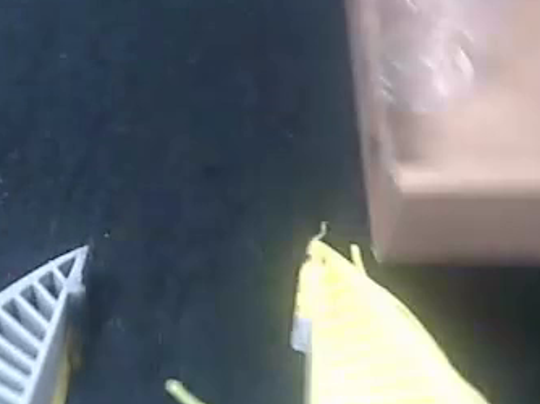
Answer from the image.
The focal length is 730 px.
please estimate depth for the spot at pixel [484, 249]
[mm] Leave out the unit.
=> 238
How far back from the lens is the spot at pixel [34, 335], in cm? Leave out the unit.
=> 10.4
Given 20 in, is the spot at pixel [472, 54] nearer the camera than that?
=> Yes.
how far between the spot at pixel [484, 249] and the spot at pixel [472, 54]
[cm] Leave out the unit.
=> 7.2
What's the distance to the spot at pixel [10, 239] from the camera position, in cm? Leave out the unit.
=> 25.2
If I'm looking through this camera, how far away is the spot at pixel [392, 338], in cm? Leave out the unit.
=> 10.7
